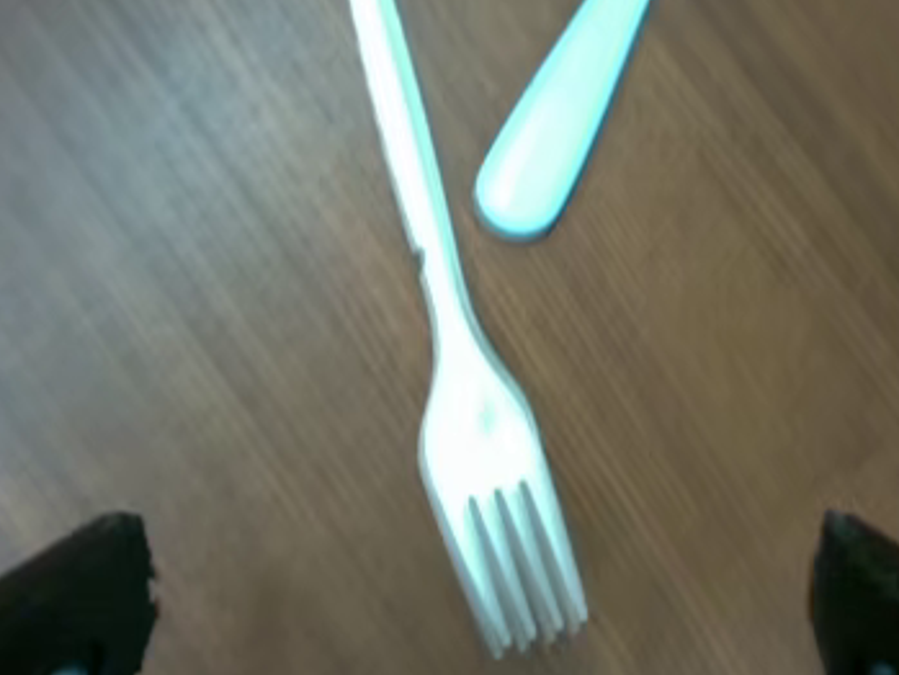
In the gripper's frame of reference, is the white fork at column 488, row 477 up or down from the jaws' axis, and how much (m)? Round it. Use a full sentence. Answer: The TCP, moving up or down in the gripper's frame to center on the white fork at column 488, row 477, needs to go 0.06 metres down.
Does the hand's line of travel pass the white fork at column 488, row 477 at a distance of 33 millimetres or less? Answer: No.
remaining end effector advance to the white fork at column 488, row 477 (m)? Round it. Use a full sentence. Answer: Ignoring sideways offset, the white fork at column 488, row 477 is ahead of the fingertips along the gripper's axis by 0.08 metres.
